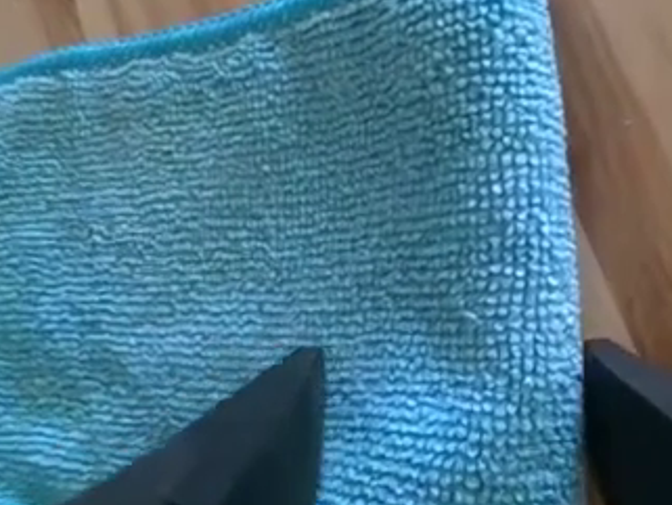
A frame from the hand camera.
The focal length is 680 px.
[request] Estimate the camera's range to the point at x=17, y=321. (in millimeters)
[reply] About 135 mm
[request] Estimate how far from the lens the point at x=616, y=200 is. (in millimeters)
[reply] About 98 mm
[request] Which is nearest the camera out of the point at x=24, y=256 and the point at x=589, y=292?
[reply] The point at x=589, y=292
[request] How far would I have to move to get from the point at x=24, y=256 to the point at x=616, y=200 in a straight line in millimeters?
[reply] About 109 mm
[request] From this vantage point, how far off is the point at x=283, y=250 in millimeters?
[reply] About 116 mm
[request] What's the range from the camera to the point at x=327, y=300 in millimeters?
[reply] About 112 mm
